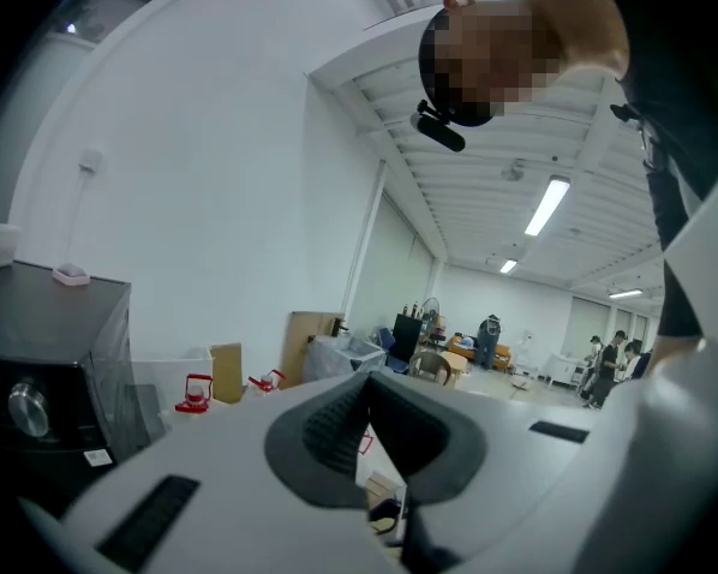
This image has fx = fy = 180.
Between the spot at x=524, y=381 and the spot at x=467, y=155, which is further from where the shot was taken?
The spot at x=524, y=381 is farther.
How far from the camera would you say the spot at x=396, y=290 is? Roughly is fine.
306 cm, roughly.
Guess how far the spot at x=247, y=207 is from the lens. Roughly is fine.
Estimated at 85 cm.
